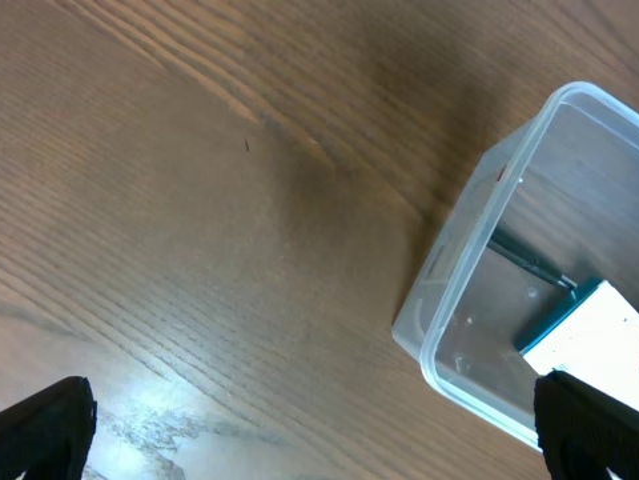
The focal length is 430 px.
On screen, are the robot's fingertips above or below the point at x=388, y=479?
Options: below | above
above
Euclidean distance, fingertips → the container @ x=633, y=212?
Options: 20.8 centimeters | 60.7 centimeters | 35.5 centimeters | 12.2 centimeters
35.5 centimeters
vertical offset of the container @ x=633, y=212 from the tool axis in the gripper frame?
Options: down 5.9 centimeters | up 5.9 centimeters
down 5.9 centimeters
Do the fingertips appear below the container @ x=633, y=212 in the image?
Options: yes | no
yes
